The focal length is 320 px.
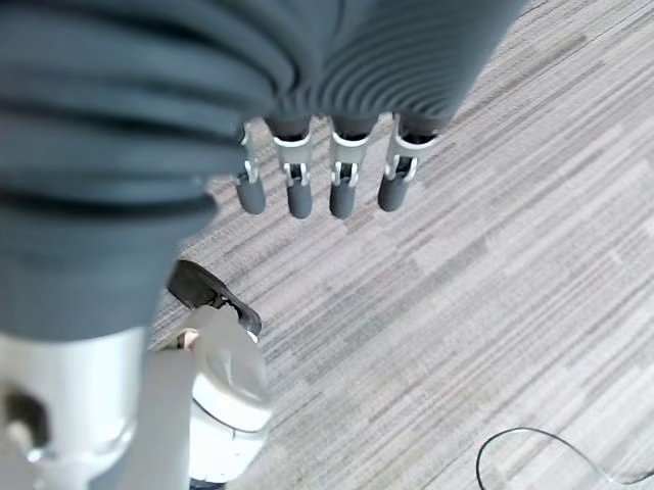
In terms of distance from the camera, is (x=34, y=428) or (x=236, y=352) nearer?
(x=34, y=428)

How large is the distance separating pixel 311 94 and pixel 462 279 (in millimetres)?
669

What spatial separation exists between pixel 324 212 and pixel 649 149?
766 millimetres

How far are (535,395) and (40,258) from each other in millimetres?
844

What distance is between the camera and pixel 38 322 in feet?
0.236

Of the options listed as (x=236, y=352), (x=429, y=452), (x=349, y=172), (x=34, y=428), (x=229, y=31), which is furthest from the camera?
(x=429, y=452)

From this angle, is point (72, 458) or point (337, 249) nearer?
point (72, 458)

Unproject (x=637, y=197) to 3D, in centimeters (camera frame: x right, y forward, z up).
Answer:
(72.8, 71.5, 14.1)

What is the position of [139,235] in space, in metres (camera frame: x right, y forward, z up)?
(-0.034, 0.065, 0.005)

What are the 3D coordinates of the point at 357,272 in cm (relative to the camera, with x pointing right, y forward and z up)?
(9.3, 65.3, -2.3)

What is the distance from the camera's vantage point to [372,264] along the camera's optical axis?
0.657m

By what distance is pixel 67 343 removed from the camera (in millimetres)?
74

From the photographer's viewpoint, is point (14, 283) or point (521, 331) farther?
point (521, 331)

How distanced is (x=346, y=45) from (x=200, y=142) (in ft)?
0.135

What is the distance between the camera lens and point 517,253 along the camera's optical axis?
0.683m

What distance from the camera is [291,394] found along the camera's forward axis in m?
0.628

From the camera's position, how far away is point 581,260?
2.276ft

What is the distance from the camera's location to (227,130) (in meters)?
0.069

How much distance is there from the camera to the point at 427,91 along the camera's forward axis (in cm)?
9.4

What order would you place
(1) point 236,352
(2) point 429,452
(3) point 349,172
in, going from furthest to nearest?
1. (2) point 429,452
2. (1) point 236,352
3. (3) point 349,172

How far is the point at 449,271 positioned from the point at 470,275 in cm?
4.6

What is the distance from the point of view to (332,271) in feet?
2.128

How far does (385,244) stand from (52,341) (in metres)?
0.628
